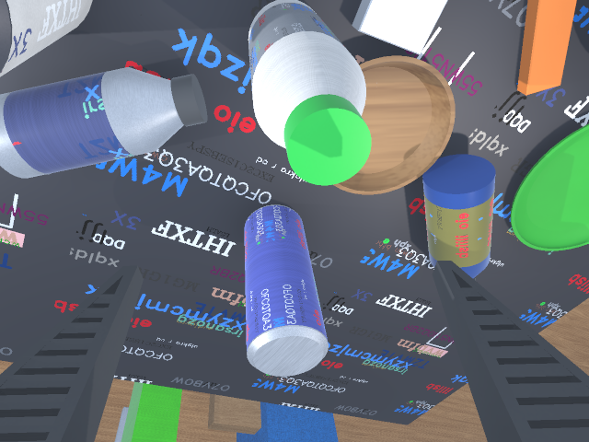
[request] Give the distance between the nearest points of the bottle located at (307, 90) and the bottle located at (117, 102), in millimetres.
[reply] 36 millimeters
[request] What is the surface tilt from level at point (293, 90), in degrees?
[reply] 68 degrees
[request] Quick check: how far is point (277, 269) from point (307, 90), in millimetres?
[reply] 151 millimeters
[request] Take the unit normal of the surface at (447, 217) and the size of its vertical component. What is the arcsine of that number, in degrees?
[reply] 49 degrees
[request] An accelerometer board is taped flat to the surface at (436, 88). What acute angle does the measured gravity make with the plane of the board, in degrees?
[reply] 28 degrees
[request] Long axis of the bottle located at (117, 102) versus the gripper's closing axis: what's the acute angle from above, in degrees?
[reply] 10 degrees
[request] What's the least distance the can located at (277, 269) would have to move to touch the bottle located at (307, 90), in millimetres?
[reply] 103 millimeters
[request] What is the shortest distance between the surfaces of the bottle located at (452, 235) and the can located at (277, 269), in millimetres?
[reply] 105 millimeters
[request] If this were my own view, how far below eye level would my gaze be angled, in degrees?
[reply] 51 degrees
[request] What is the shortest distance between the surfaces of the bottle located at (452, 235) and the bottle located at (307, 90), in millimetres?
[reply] 121 millimeters
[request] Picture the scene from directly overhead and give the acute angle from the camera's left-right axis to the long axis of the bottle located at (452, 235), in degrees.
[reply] 74 degrees
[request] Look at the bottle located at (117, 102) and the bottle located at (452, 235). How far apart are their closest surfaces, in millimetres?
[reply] 174 millimeters
